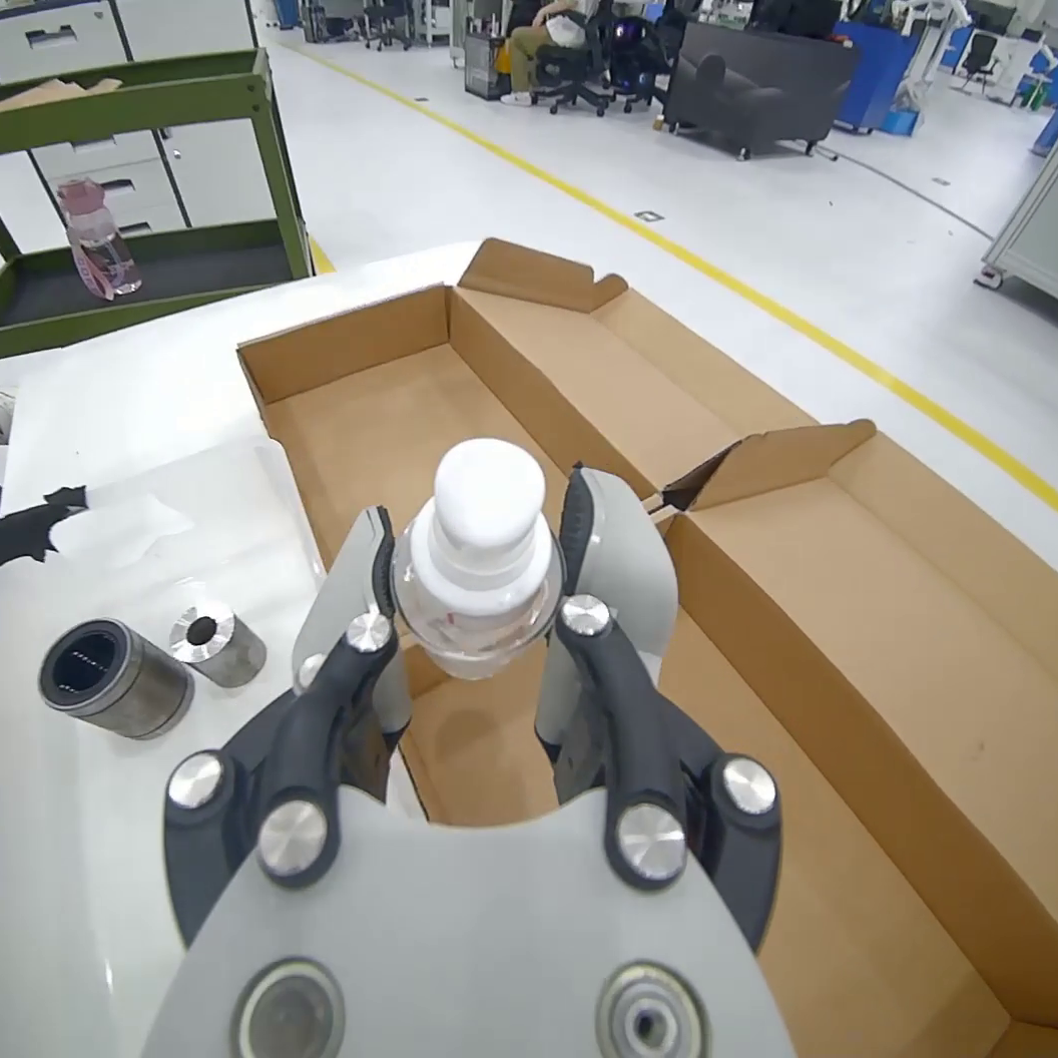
<question>Tell me how wide the dark cylindrical bearing @ (84, 677) is. No need to be exact.</question>
<answer>It measures about 54 mm.</answer>
<question>Which one is deeper in the image, the dark cylindrical bearing @ (84, 677) or the white cap?</question>
<answer>The dark cylindrical bearing is farther.</answer>
<question>Check the length of the dark cylindrical bearing @ (84, 677). No need to be exact.</question>
<answer>around 81 mm</answer>
<question>What's the length of the vector from the white cap @ (481, 538) to the dark cylindrical bearing @ (84, 677)? No need to be exact.</question>
<answer>Looks like 313 mm.</answer>
